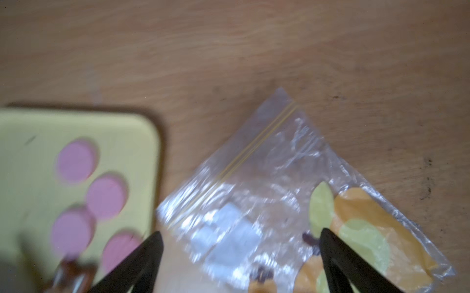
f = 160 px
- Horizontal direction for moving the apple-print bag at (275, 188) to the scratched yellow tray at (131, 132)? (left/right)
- Left
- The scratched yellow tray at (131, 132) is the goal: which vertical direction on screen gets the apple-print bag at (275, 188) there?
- Up
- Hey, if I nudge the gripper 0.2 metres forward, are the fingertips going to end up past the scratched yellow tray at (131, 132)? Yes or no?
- Yes
